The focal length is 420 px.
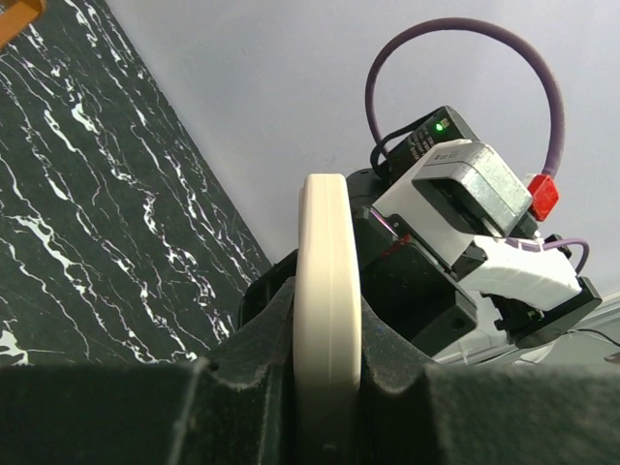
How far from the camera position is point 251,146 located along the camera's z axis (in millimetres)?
790

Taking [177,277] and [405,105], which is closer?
[177,277]

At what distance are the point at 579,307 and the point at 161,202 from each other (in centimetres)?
53.9

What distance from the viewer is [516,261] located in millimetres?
391

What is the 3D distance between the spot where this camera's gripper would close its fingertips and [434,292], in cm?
10.0

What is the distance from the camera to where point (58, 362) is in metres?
0.375

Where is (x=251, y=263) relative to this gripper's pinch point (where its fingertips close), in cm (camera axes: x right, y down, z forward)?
(-10.8, 3.5, 60.2)

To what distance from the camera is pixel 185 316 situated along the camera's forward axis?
0.529 meters

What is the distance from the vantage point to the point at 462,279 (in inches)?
14.49

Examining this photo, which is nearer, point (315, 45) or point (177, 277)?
point (177, 277)

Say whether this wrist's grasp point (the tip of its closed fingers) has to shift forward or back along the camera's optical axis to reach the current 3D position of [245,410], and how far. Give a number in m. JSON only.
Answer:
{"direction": "back", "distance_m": 0.107}

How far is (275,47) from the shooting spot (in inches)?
28.59

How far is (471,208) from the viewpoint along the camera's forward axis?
0.190 metres

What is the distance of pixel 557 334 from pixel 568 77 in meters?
0.428

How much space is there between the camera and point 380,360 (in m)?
0.077

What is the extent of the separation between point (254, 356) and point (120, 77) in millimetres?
676

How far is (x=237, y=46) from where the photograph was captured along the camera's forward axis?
73.5 cm

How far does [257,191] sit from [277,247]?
0.384 feet

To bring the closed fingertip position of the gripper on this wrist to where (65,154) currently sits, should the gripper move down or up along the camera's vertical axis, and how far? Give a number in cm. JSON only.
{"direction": "up", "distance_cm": 10.5}

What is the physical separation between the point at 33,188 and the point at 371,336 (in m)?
0.436

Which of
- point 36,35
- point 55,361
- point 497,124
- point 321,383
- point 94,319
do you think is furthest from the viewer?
point 497,124

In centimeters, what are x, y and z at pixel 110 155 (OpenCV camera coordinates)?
(-25.1, -9.7, 53.9)

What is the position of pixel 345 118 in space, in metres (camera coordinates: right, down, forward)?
(0.064, -0.203, 0.748)

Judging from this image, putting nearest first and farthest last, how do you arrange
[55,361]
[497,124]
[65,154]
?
[55,361], [65,154], [497,124]

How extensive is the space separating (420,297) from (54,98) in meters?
0.487

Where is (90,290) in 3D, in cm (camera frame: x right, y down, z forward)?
(-21.6, 5.7, 42.1)
